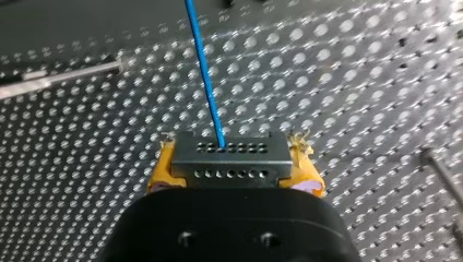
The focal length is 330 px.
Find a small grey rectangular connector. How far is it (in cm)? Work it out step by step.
Location: (251, 164)
Opposite edges: (173, 159), (291, 159)
Size in the image = 291 - 173 = 118 px
True size ≈ 4.2 cm
Distance from the camera = focal length * true size / size in the image = 330 * 4.2 / 118 = 11.7 cm
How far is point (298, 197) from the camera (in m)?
0.086
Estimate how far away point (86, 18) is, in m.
0.322
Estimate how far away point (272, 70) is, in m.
0.293
